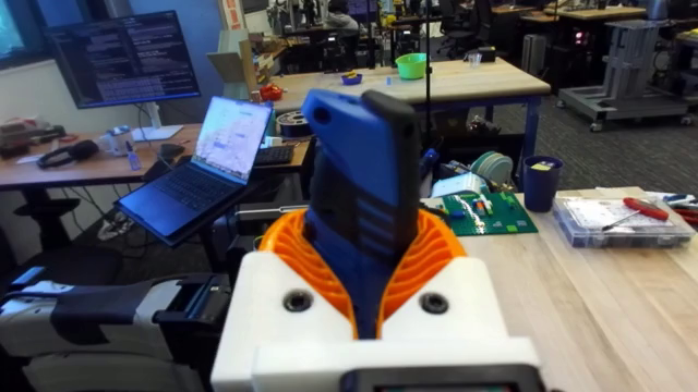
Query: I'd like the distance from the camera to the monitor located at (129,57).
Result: I'd estimate 172.1 centimetres.
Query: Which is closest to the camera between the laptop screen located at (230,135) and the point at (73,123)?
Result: The laptop screen located at (230,135) is in front.
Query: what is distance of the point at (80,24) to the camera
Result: I'd say 166.2 centimetres.
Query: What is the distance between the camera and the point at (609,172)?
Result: About 263.1 centimetres.
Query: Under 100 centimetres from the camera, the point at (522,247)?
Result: yes
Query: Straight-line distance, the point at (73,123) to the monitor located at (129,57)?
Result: The distance is about 96.6 centimetres.
